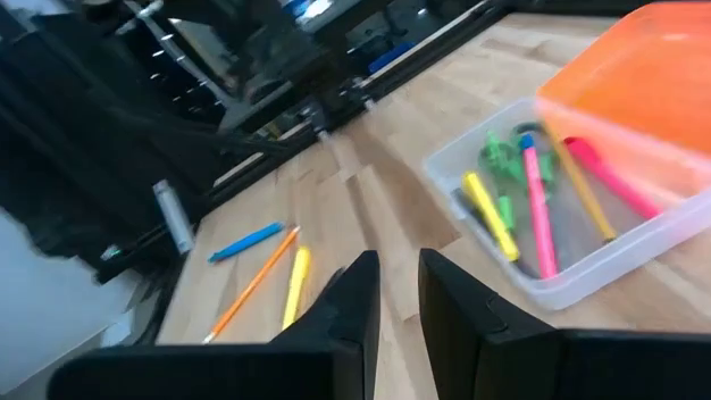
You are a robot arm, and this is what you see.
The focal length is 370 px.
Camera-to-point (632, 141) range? Around 26.4 cm
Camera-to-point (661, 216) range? Around 20.1 cm
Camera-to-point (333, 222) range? Around 46.8 cm
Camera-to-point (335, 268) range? Around 39.6 cm
